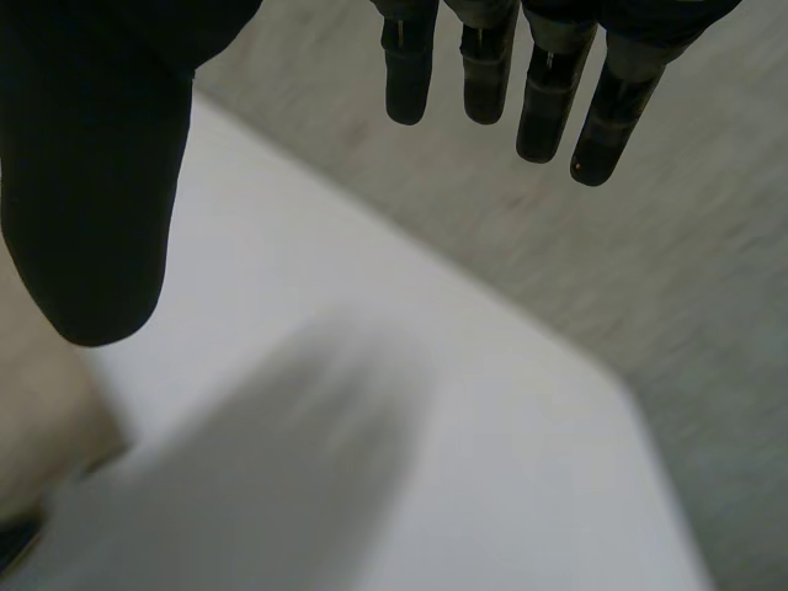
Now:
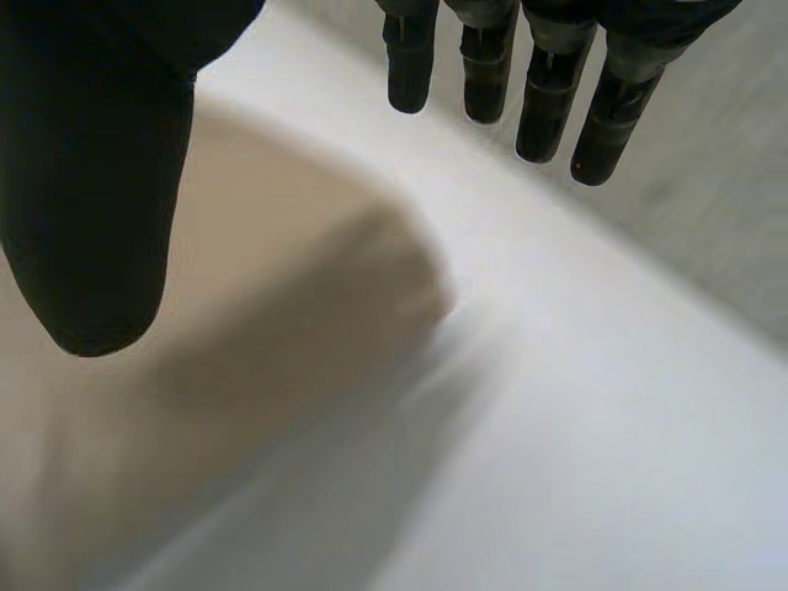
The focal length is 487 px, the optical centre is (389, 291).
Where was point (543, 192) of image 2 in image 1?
[246, 139]
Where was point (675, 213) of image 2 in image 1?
[369, 155]
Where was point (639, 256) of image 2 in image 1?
[345, 200]
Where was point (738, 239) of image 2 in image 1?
[421, 176]
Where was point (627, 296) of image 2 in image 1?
[309, 228]
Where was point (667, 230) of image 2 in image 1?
[366, 173]
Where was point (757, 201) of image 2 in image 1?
[430, 140]
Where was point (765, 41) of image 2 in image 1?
out of view
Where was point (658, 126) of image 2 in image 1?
[343, 70]
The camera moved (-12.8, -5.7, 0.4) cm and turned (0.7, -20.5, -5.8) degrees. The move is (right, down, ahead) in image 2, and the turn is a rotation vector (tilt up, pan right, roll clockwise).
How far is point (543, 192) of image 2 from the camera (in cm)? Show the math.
In image 1: (246, 139)
Lens distortion: small
Without the rotation = (246, 139) rotated by (-0.7, 20.5, 5.8) degrees = (439, 146)
Disparity in x = 439 - 543 = -104 px
Pixels from centre = 439 - 389 = 50 px
Depth = (focal length * move right - pixels from centre * move ahead) / disparity = (487 * (-12.8) - 50 * 0.4) / (-104) = (-6233.6 - 20) / (-104) = -6253.6 / (-104) = 60.1 cm
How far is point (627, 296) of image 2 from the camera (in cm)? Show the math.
In image 1: (309, 228)
Lens distortion: small
Without the rotation = (309, 228) rotated by (-0.7, 20.5, 5.8) degrees = (491, 235)
Disparity in x = 491 - 627 = -136 px
Pixels from centre = 491 - 389 = 102 px
Depth = (focal length * move right - pixels from centre * move ahead) / disparity = (487 * (-12.8) - 102 * 0.4) / (-136) = (-6233.6 - 40.8) / (-136) = -6274.4 / (-136) = 46.1 cm
